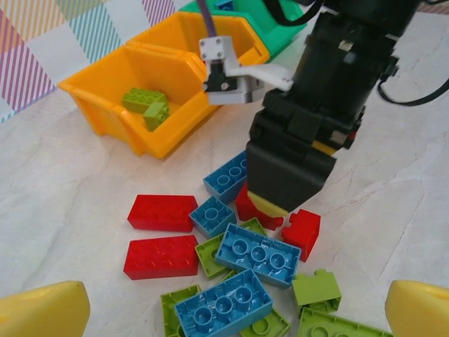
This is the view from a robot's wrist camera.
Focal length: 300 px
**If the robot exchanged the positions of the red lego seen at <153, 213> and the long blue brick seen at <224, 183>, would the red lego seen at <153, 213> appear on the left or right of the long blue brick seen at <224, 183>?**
Right.

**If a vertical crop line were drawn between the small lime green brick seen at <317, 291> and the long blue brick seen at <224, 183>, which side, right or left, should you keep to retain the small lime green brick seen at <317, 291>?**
Right.

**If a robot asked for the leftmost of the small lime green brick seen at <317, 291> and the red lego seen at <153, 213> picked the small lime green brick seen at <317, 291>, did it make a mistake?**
Yes.

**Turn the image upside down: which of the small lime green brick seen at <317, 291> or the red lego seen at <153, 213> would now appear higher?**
The small lime green brick.

